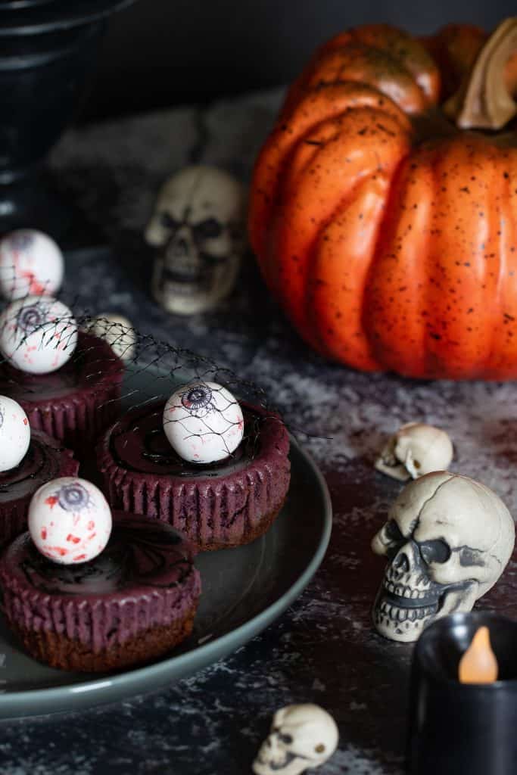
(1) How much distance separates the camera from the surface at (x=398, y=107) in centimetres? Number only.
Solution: 76.1
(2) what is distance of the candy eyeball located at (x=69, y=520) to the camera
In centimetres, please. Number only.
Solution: 56.8
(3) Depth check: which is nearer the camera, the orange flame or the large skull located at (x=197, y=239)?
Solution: orange flame
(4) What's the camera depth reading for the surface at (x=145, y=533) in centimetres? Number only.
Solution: 59.7
